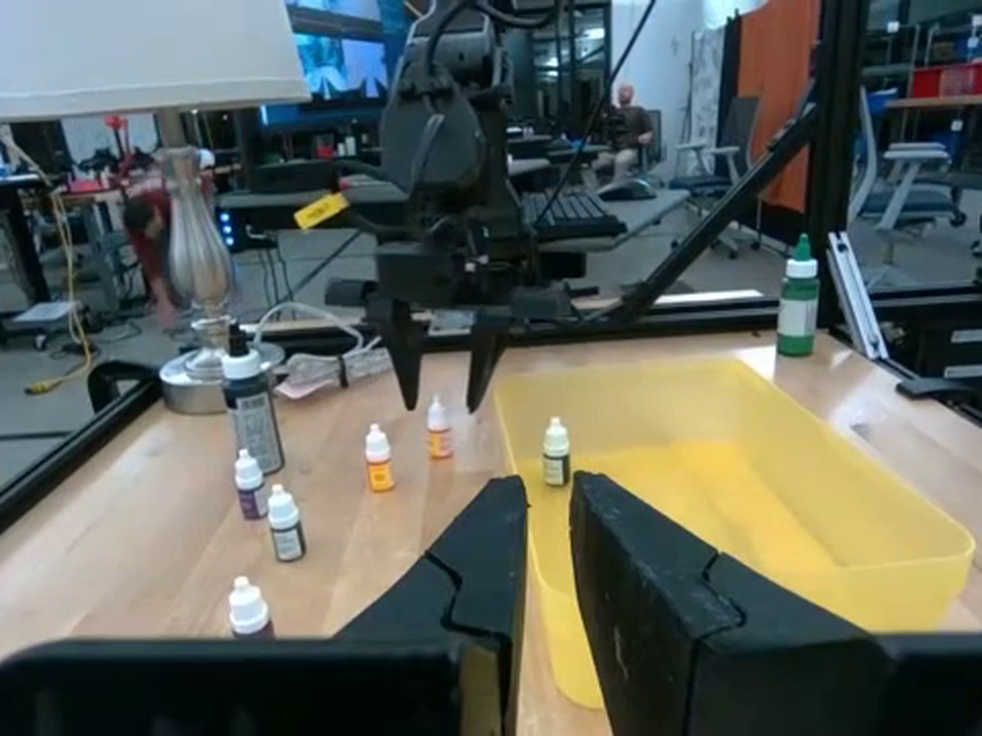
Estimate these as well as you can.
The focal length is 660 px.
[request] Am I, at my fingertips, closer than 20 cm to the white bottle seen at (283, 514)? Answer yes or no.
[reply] No
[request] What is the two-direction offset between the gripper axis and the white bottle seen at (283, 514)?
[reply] Left: 12.9 cm; down: 16.0 cm
